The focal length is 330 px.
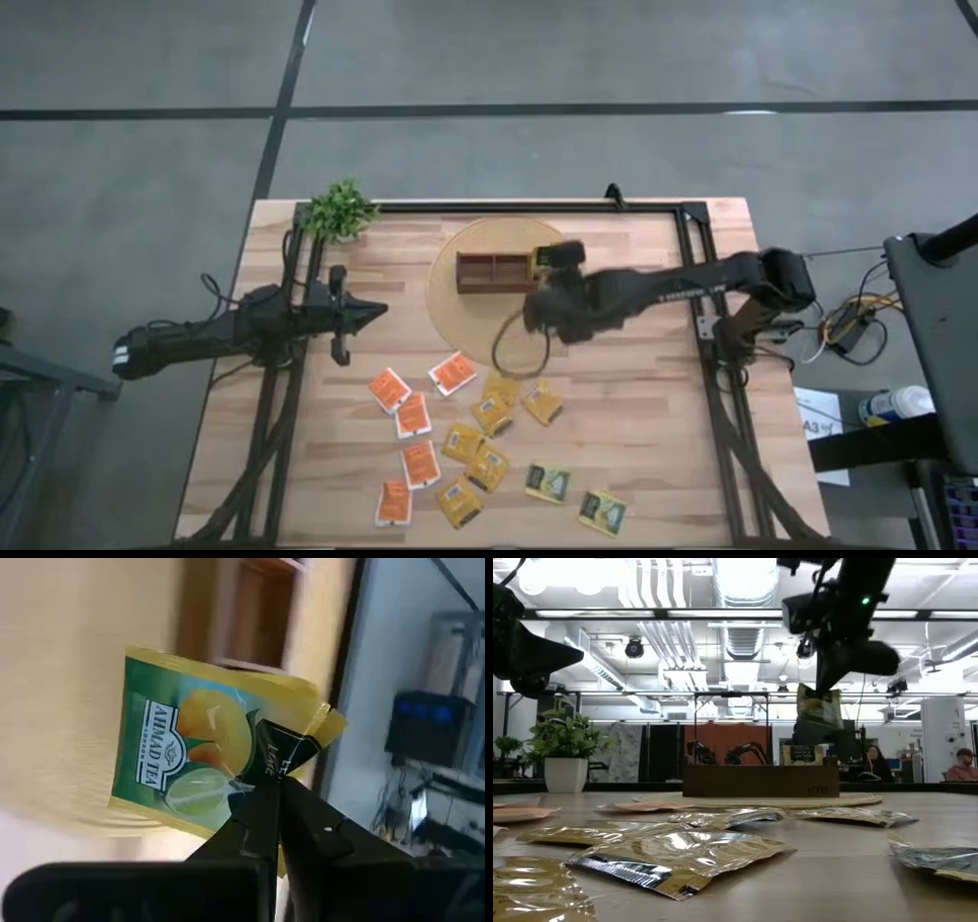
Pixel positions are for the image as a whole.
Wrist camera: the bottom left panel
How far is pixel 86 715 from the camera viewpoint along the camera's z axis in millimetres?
210

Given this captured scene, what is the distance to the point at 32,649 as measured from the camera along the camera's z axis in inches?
7.21

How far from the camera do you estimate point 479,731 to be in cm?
215.5

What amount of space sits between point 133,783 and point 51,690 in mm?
113

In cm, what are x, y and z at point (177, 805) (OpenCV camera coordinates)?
(-2.3, 2.3, 11.6)

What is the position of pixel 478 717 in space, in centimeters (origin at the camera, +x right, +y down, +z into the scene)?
(160.2, -15.4, 216.7)

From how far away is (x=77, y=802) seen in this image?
218mm

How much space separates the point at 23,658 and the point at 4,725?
3.8 centimetres

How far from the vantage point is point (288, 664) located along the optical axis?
25.3 cm

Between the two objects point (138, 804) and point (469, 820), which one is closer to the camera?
point (138, 804)

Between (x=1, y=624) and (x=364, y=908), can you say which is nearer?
(x=364, y=908)

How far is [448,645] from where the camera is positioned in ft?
8.368

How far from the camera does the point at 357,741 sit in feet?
6.952

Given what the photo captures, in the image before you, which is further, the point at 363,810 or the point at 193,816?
the point at 363,810

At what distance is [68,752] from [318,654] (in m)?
0.260

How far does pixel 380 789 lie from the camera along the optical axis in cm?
250.4

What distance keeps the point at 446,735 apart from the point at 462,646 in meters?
0.857
